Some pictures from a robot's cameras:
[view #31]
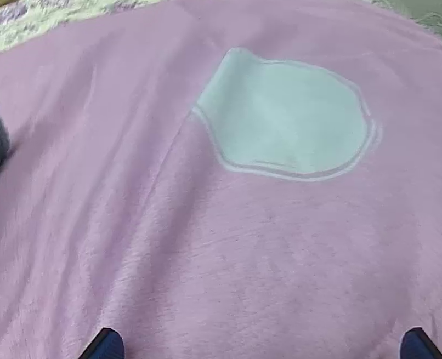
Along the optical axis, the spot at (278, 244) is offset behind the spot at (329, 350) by 4.0cm.
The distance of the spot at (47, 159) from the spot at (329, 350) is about 20.5cm.
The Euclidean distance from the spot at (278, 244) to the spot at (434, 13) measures 54.3cm.
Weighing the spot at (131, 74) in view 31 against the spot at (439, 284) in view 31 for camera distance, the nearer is the spot at (439, 284) in view 31.
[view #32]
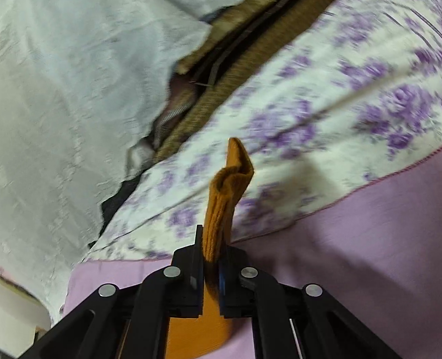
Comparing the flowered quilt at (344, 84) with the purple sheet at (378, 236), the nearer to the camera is the purple sheet.
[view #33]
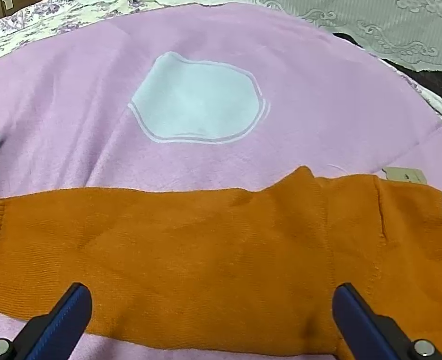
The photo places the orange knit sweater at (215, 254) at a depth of 17.2cm.
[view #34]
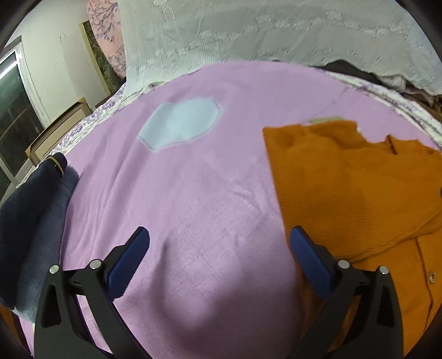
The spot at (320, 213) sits 10.4cm from the camera.
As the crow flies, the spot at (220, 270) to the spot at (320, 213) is 8.1cm.
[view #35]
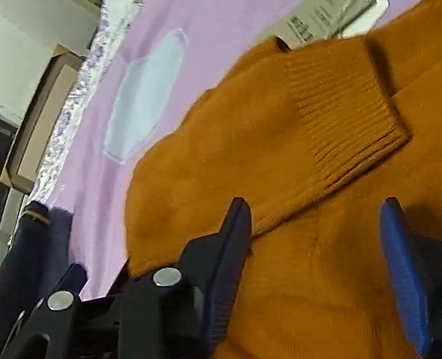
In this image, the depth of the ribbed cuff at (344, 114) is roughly 15.3cm.
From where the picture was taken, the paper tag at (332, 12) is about 20.7cm away.
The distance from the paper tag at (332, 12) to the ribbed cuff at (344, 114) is 9.5cm.
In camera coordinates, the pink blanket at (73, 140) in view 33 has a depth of 23.1cm.
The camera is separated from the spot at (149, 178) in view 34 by 18.5cm.
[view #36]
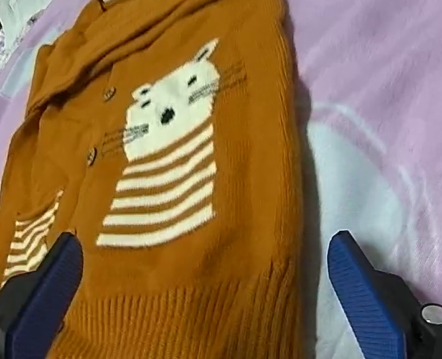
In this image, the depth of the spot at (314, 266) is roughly 12.4cm.
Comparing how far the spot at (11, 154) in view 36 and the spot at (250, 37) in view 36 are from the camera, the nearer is the spot at (250, 37) in view 36.
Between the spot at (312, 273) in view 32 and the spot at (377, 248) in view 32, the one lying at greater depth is the spot at (312, 273) in view 32.
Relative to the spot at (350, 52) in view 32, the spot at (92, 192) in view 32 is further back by 39.6cm.
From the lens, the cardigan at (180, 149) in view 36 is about 19.7cm away.
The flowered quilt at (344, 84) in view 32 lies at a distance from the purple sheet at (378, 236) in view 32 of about 11.3cm.
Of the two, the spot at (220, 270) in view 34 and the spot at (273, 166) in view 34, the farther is the spot at (273, 166) in view 34.
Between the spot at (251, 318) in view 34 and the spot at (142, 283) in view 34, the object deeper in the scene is the spot at (142, 283) in view 34.
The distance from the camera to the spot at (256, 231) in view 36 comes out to 13.9cm.
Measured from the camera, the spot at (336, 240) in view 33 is 18.5cm away.
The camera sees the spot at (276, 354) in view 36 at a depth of 11.2cm.
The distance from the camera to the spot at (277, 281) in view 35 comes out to 16.7cm.
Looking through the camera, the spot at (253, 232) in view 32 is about 16.6cm away.
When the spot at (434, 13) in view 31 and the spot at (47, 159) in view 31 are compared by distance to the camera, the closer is the spot at (47, 159) in view 31.
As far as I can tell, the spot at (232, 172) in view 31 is 20.1cm from the camera.
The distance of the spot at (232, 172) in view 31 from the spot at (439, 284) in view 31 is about 13.7cm.
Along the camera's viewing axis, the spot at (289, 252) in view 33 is 17.2cm out.
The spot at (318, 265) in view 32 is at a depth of 11.1cm.
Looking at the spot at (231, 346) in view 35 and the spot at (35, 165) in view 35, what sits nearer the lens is the spot at (231, 346) in view 35.
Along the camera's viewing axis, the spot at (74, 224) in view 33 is 17.5cm out.
